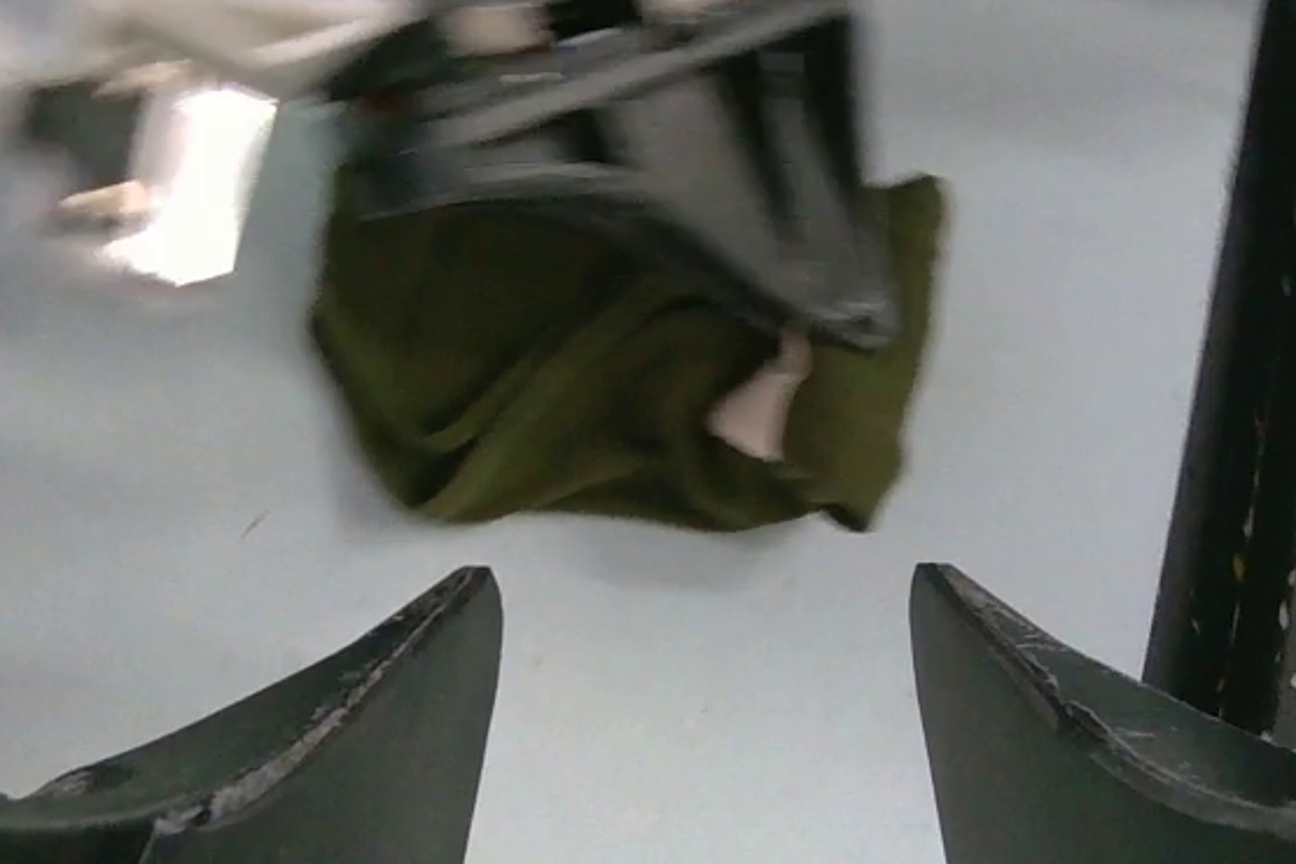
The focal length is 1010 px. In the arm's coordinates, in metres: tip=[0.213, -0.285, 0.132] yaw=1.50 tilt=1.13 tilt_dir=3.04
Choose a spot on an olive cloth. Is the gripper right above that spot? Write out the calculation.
Olive cloth: at (538, 365)
Going straight down, the gripper lands at: (681, 657)
Offset right in the picture ≈ -0.040 m
Offset up in the picture ≈ 0.077 m
Picture right, in the arm's axes = (cos(yaw), sin(yaw)) = (cos(1.50), sin(1.50)) = (0.071, 0.997)
Picture up, in the arm's axes = (-sin(yaw), cos(yaw)) = (-0.997, 0.071)
Move = offset right * picture right + offset up * picture up = -0.040 * (0.071, 0.997) + 0.077 * (-0.997, 0.071) = (-0.080, -0.034) m
New position = tip + move = (0.213, -0.285) + (-0.080, -0.034) = (0.133, -0.319) m
Length of the move = sqrt((-0.080)^2 + (-0.034)^2) = 0.087 m
Lined up (within 0.02 m)? 0.087 >= 0.02, so no
